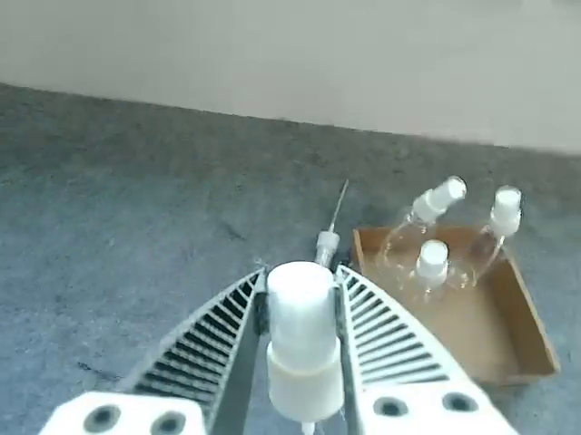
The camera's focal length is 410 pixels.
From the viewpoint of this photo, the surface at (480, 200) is 49.6 centimeters away.
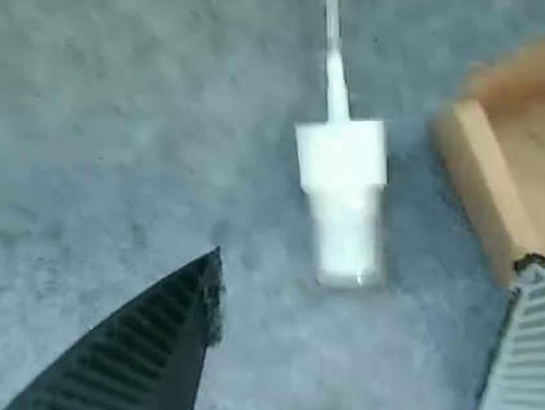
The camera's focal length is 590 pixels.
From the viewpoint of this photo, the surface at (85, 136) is 16.6 centimeters away.
